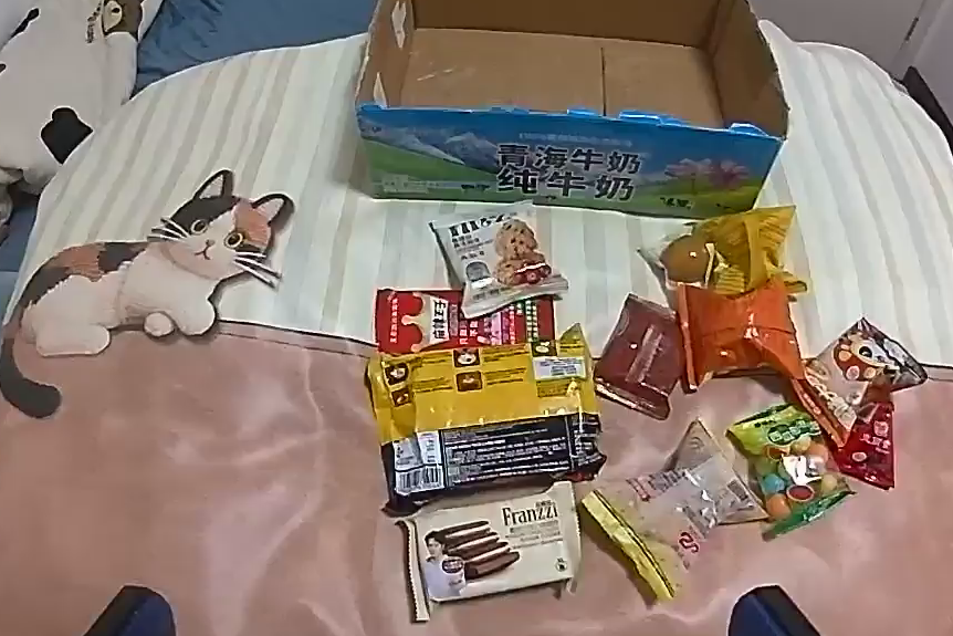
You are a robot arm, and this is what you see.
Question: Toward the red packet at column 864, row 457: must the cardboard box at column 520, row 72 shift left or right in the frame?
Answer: right

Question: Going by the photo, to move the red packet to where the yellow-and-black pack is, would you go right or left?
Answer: left

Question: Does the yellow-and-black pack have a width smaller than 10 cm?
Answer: yes

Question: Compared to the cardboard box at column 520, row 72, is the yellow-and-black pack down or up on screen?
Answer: down

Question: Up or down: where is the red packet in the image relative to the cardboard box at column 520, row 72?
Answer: down

